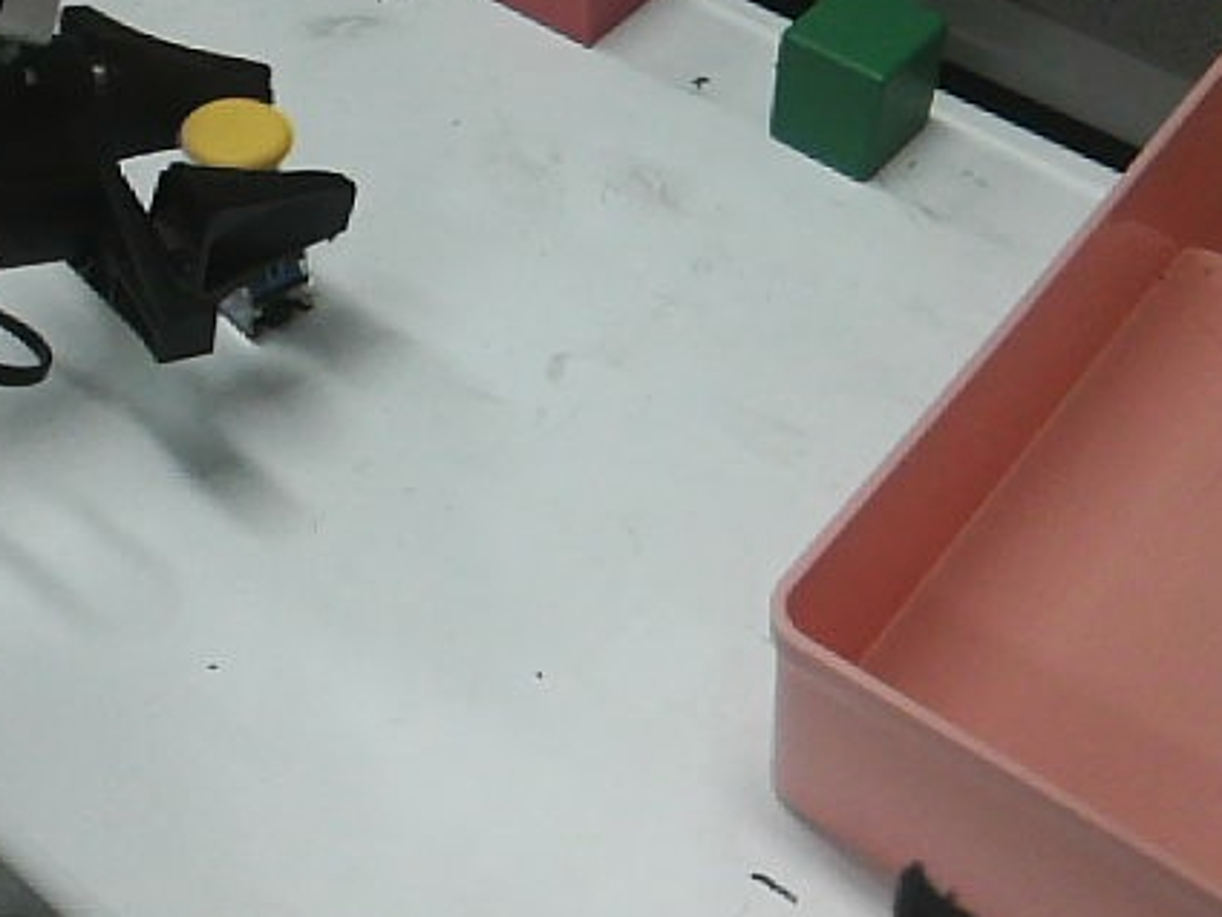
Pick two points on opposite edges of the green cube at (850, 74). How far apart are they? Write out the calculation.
Actual size ≈ 6.7 cm
Endpoints: (779, 47), (929, 105)
Size in pixels = √((929 - 779)² + (105 - 47)²) = 161 px
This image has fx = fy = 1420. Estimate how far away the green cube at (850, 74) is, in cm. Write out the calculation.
Depth = focal length · actual size / size in pixels = 1420 · 6.7 / 161 = 59.1 cm
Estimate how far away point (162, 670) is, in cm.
46.2
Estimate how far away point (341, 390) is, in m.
0.526
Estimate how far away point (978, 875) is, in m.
0.380
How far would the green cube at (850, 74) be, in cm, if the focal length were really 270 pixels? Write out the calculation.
Depth = focal length · actual size / size in pixels = 270 · 6.7 / 161 = 11.2 cm
